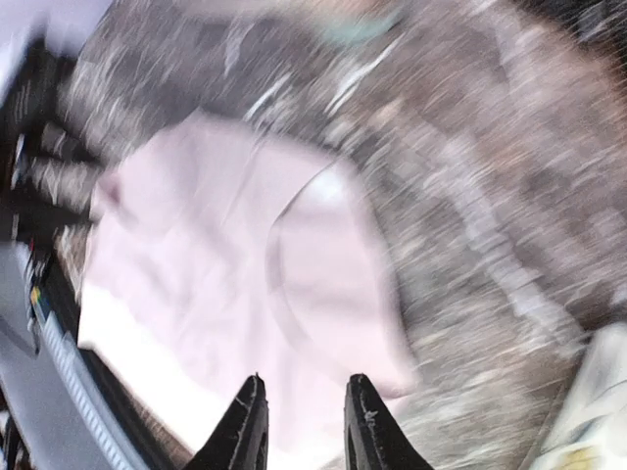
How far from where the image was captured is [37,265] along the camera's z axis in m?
0.378

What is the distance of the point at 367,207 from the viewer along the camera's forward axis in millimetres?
206

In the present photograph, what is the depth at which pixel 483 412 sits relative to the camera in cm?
16.6

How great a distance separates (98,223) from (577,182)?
428mm

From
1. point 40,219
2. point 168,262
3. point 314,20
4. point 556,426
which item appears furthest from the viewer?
point 168,262

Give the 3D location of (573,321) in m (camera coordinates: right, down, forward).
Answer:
(0.158, 0.051, 0.149)

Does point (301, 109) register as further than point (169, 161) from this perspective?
No

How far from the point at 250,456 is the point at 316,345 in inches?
6.10

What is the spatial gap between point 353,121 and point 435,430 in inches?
8.21

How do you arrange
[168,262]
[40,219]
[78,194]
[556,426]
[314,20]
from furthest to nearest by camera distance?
[78,194] > [168,262] > [314,20] > [40,219] > [556,426]

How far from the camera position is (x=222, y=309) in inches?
9.70

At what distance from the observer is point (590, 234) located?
0.485ft

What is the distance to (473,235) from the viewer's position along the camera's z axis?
17.9 cm

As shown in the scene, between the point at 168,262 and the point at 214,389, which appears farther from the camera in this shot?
the point at 168,262

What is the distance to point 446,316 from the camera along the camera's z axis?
0.598 feet

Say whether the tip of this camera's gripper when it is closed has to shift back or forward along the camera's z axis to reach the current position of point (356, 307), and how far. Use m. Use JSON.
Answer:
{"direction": "forward", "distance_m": 0.111}

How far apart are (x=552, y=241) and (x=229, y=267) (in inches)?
8.61

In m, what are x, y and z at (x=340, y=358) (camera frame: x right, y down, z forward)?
(0.023, 0.080, 0.207)

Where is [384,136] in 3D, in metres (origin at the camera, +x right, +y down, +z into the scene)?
(0.051, -0.063, 0.204)

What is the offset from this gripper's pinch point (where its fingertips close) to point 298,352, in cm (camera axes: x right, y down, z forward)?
(-0.4, 2.8, 12.5)

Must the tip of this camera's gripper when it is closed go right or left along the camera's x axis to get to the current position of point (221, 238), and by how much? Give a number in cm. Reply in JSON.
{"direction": "left", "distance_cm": 6.3}

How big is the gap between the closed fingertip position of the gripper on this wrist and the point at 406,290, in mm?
118

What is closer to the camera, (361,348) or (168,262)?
(361,348)

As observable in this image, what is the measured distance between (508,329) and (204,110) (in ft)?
0.926

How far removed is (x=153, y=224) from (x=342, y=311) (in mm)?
188

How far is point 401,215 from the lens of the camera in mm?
197

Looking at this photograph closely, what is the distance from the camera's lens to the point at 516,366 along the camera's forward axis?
161 millimetres
